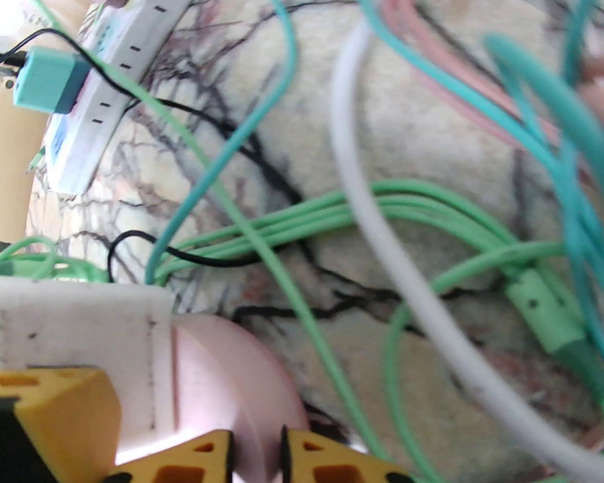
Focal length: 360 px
How far is the spot at column 168, row 132 from where the picture was taken?
16.8 centimeters
distance the spot at column 290, row 478 and the spot at column 44, row 413
5.2 centimeters
What margin of depth does the spot at column 487, row 350 have over the spot at column 155, row 472?
2.2 centimeters
Straight-line distance, the spot at column 367, row 425 to the spot at column 463, row 0?
13.6 centimeters
Q: distance between the spot at column 155, row 472 and the spot at column 487, row 350?
8.4 centimeters
Tell me the distance from the viewpoint to the spot at column 44, row 413.
4.5 centimeters
